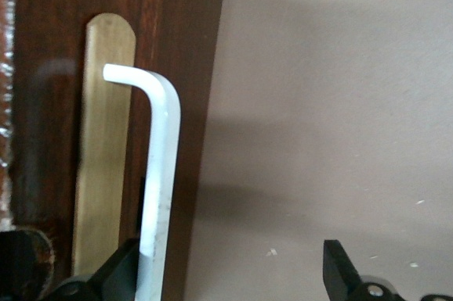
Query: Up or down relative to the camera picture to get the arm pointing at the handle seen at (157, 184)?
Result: Up
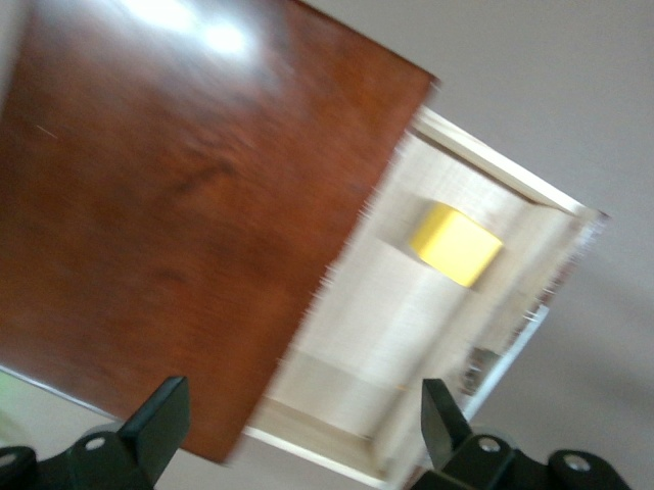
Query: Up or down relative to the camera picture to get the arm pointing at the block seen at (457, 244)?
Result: Up
